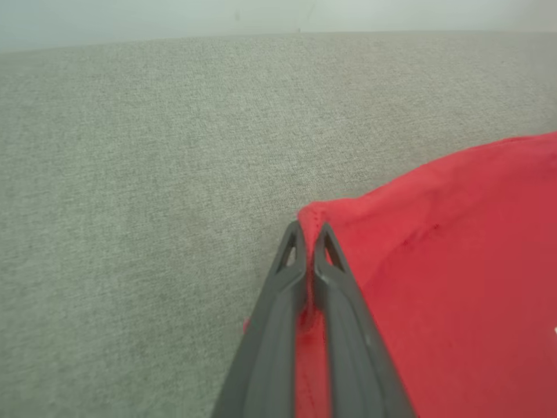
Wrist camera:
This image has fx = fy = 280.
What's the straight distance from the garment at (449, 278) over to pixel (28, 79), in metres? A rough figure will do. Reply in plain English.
~0.28 m
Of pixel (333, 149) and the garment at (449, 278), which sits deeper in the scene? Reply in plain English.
The more distant is pixel (333, 149).
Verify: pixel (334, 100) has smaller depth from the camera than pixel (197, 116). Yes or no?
No
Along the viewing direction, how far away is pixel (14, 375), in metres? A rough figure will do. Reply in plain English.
Approximately 0.10 m.
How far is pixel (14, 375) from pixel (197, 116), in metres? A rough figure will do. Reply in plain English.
I'd say 0.15 m.
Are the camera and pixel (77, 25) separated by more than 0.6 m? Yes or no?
No
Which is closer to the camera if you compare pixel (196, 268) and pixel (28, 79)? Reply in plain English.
Pixel (196, 268), I think.
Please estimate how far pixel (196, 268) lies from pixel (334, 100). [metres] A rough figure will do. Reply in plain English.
0.15 m or so.
